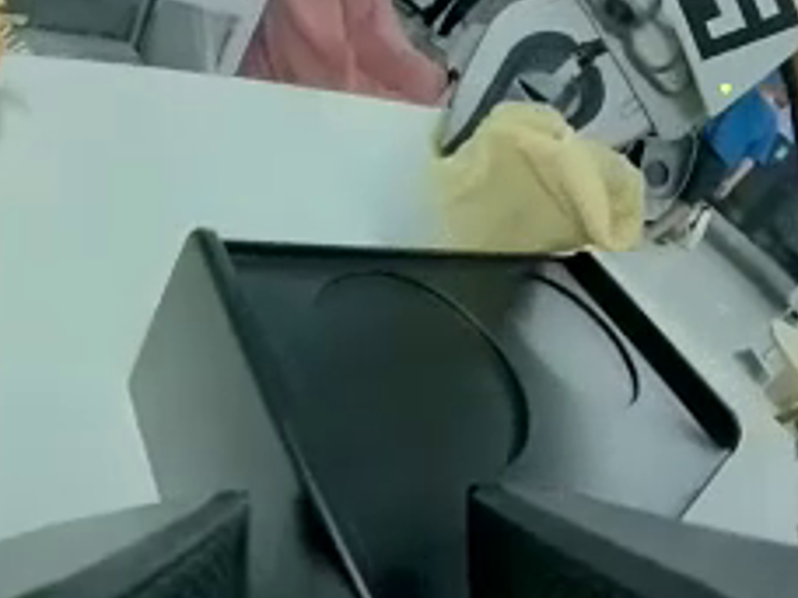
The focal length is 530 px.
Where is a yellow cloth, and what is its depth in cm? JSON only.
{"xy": [523, 187], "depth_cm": 25.8}
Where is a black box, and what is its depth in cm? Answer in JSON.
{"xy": [358, 393], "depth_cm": 12.1}
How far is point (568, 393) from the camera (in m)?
0.15
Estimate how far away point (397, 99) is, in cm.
187.9
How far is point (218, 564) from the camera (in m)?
0.08
